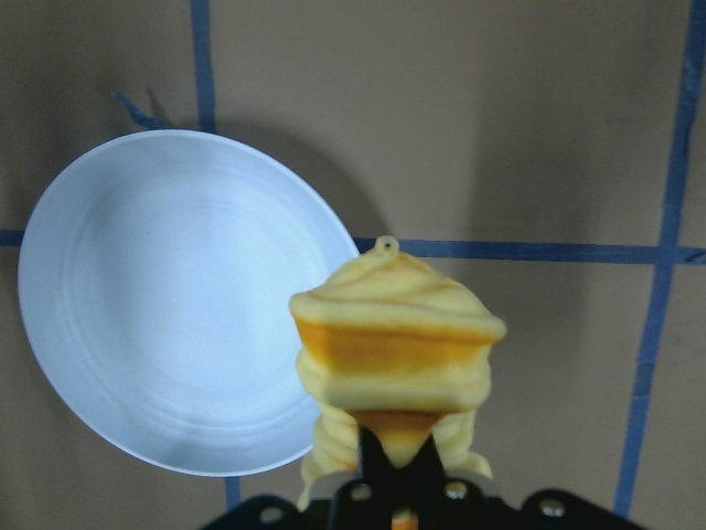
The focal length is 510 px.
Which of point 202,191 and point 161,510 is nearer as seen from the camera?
point 202,191

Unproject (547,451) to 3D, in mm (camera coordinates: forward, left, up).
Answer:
(285, -107, -103)

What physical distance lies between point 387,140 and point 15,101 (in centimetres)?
19.3

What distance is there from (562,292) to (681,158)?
0.082 meters

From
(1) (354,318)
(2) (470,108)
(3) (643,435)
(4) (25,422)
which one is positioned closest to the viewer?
(1) (354,318)

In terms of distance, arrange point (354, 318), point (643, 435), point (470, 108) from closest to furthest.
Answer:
point (354, 318), point (470, 108), point (643, 435)

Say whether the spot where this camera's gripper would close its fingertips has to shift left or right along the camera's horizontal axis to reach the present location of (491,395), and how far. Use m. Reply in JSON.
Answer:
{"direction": "right", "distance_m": 0.062}

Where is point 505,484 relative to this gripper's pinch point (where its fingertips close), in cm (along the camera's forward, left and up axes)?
(13.2, -7.4, -6.7)

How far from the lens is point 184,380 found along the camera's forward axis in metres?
0.294

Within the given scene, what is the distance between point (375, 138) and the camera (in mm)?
250

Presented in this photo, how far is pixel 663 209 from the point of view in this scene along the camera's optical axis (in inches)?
9.69

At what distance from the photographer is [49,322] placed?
0.284 meters

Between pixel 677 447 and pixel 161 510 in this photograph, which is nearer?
pixel 677 447

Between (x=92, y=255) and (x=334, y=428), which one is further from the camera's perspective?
(x=92, y=255)

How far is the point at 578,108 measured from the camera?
0.780ft

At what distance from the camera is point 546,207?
25.1 cm

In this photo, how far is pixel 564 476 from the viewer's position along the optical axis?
0.944 ft

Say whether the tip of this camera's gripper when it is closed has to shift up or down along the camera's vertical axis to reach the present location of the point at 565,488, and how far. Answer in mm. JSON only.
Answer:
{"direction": "down", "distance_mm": 69}

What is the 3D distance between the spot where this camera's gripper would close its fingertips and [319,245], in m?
0.125

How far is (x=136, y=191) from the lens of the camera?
0.869 ft

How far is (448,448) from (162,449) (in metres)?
0.212

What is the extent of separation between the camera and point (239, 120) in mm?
254

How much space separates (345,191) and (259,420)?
13.9 centimetres

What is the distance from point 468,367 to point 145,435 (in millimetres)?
230

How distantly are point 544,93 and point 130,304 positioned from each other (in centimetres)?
24.0

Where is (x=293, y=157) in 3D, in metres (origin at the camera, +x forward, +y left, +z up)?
(0.256, 0.031, 0.054)

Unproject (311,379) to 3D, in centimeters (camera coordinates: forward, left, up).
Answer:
(12.8, 1.1, -2.8)
